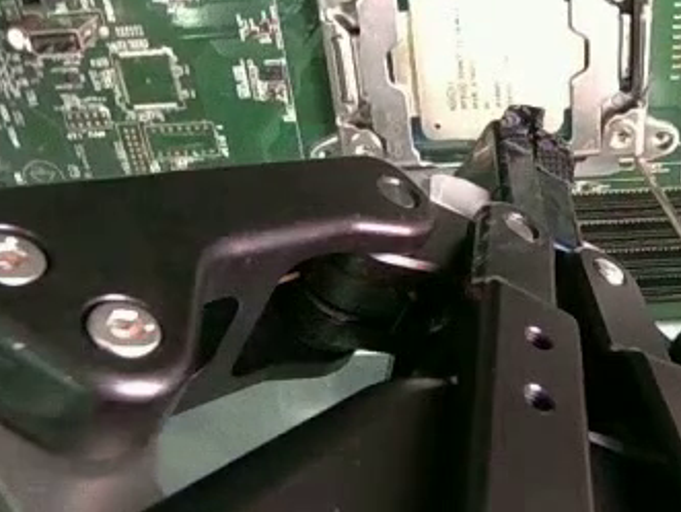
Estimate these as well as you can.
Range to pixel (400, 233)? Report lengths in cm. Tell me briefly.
It's roughly 10.6 cm from the lens.
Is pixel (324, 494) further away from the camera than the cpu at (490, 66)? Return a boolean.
False
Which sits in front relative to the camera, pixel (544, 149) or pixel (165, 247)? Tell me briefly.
It looks like pixel (165, 247) is nearer.
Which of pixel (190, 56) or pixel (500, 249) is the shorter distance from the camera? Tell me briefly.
That's pixel (500, 249).
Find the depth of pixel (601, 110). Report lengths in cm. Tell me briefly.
It's 20.5 cm away.
